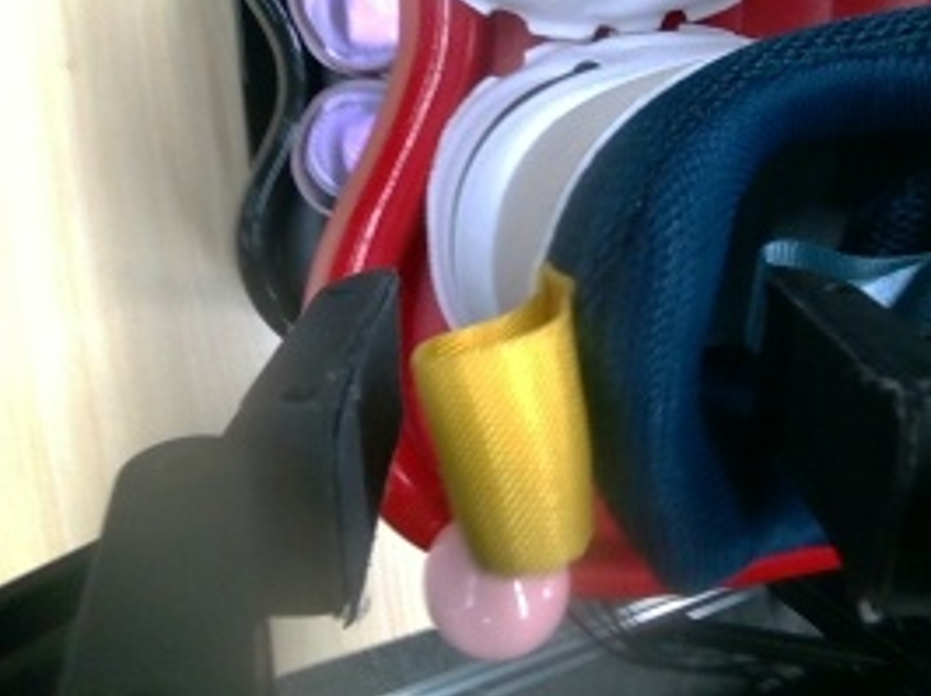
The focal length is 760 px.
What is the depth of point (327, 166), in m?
0.344
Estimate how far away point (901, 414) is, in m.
0.070
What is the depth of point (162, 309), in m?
0.441
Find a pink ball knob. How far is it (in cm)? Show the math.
Location: (495, 613)
Opposite edges: (424, 574), (553, 628)
Span in pixels = sqrt((553 - 424)^2 + (628 - 574)^2) = 140 px
Physical span: about 2.9 cm
Depth = focal length * physical span / span in pixels = 760 * 2.9 / 140 = 15.7 cm
